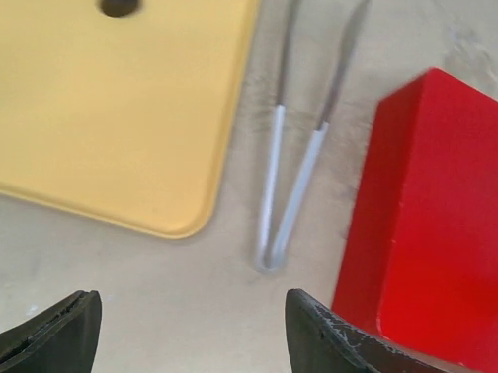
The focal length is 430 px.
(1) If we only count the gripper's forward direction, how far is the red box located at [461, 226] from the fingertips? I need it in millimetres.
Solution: 159
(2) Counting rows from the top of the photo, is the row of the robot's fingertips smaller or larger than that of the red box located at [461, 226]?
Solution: larger
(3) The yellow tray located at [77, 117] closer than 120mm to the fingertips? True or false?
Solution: false
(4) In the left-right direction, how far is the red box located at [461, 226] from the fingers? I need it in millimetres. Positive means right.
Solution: +217
